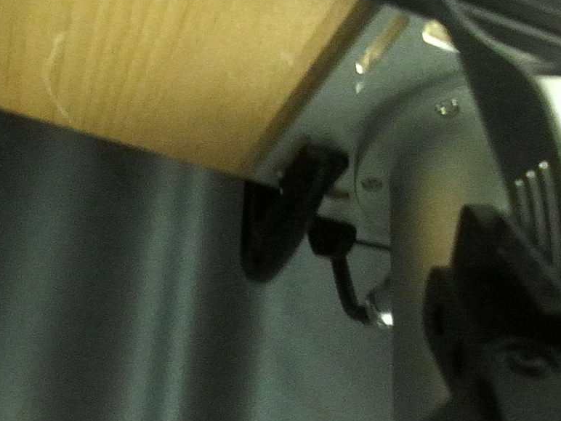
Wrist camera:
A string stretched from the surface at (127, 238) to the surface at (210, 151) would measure 23.6 cm.
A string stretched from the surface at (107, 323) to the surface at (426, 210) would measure 30.1 cm.
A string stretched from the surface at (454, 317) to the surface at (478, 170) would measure 17.8 cm.
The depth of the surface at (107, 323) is 54.5 cm.
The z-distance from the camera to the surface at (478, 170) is 30.9 cm.
